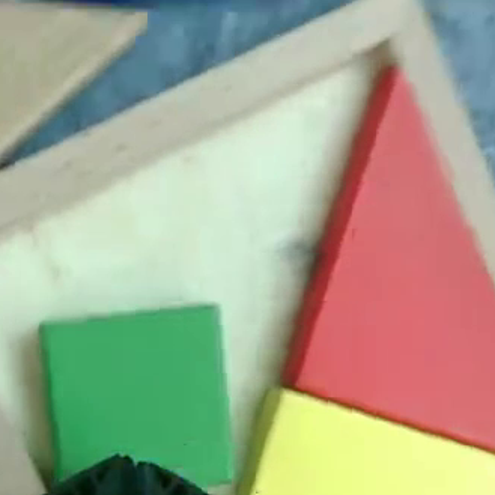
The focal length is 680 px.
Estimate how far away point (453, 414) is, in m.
0.144
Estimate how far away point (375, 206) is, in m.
0.141
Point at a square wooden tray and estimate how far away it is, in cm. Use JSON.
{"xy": [131, 131], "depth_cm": 13.2}
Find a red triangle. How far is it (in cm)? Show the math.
Position in the image: (414, 327)
Opposite edges: (289, 356), (486, 269)
Size in the image = sqrt((486 - 289)^2 + (356 - 269)^2) = 215 px
Physical size ≈ 4.7 cm
Depth = focal length * physical size / size in the image = 680 * 4.7 / 215 = 14.9 cm
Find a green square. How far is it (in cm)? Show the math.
Position in the image: (137, 387)
Opposite edges: (47, 408), (226, 395)
Size in the image = sqrt((226 - 47)^2 + (408 - 395)^2) = 179 px
Physical size ≈ 3.5 cm
Depth = focal length * physical size / size in the image = 680 * 3.5 / 179 = 13.3 cm
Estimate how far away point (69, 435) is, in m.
0.130
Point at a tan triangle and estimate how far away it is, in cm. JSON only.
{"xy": [33, 56], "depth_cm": 12.9}
